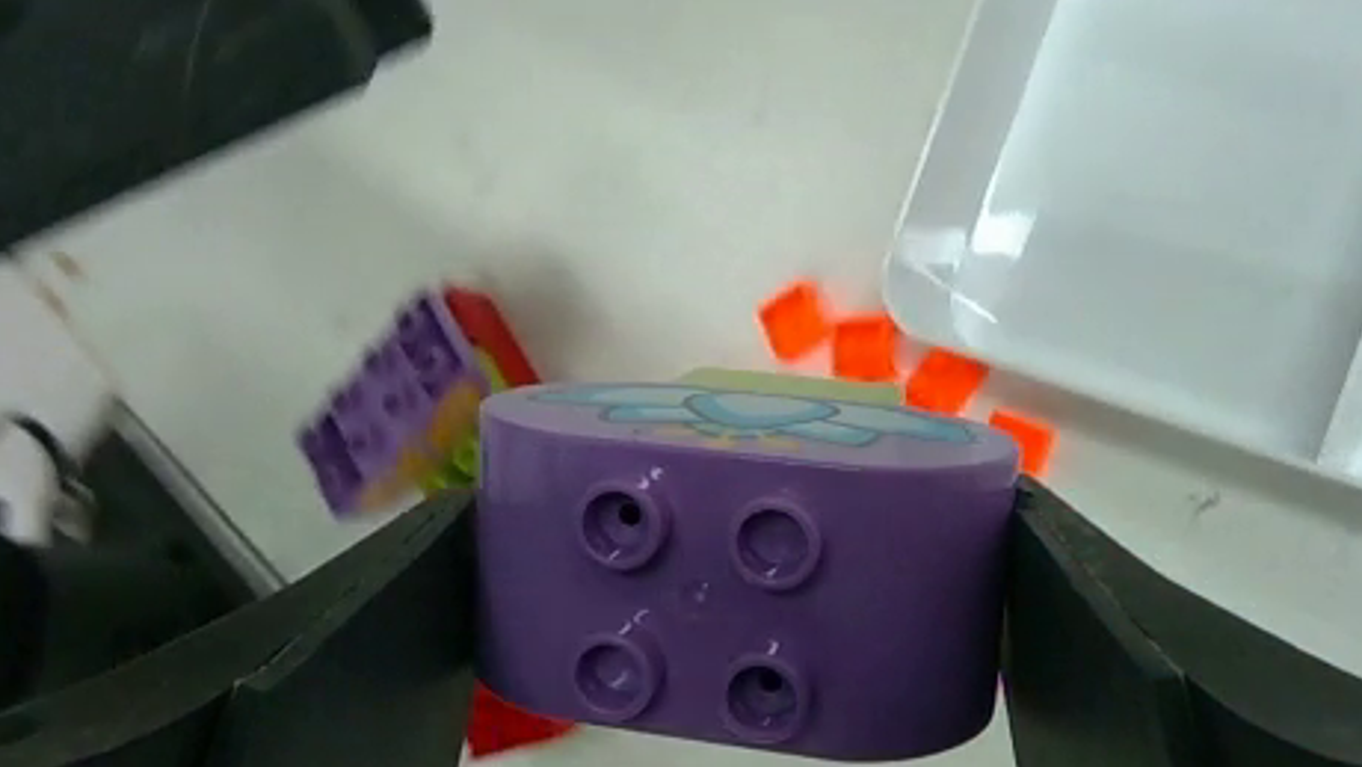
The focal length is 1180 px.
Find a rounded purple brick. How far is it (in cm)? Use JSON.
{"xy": [738, 590], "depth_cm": 11.7}
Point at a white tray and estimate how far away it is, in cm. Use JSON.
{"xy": [1221, 140], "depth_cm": 27.0}
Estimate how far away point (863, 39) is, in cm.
33.1
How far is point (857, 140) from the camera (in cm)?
32.6
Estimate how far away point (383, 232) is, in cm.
42.4
